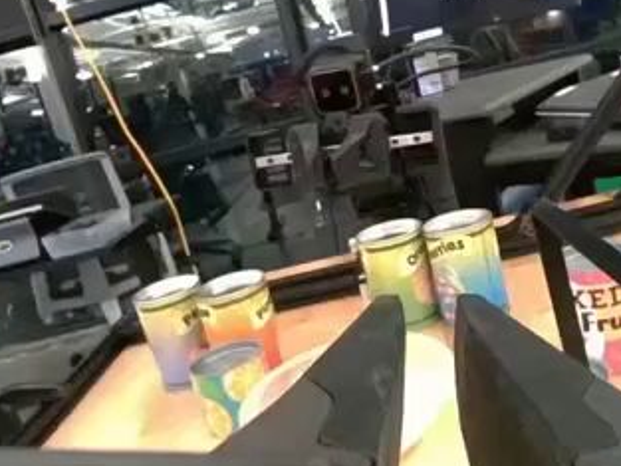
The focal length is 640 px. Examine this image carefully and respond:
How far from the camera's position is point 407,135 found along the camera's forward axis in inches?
23.10

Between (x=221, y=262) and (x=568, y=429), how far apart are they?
12.215ft

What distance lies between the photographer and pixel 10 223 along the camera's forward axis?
2136mm

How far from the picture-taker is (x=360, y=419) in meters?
0.065

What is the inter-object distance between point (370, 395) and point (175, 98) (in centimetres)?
375.0

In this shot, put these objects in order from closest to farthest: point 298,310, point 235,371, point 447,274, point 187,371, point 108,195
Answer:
1. point 235,371
2. point 447,274
3. point 187,371
4. point 298,310
5. point 108,195

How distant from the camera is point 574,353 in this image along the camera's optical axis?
0.313 m

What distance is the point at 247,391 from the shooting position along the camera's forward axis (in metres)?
0.519

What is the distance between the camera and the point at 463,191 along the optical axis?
1.068 meters

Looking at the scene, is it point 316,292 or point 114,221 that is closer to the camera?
point 316,292

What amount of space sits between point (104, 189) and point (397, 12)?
1.842m

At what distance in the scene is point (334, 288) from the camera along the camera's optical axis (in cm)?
78.5

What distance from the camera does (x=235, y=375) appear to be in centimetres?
51.7

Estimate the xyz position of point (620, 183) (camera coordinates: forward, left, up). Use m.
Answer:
(0.898, -0.451, 0.072)

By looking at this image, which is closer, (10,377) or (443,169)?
(443,169)

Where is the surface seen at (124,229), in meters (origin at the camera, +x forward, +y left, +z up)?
(2.197, 0.614, 0.016)

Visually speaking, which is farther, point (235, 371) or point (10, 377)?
point (10, 377)

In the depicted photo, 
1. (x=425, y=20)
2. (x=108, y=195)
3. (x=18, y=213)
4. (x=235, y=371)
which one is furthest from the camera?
(x=108, y=195)

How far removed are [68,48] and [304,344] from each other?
10.999 ft

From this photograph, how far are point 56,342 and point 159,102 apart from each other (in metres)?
1.516

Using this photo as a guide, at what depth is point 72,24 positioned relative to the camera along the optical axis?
3.463 meters

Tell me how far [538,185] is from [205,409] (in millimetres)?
664

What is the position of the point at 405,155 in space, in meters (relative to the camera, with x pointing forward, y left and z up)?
(0.594, -0.090, 0.073)
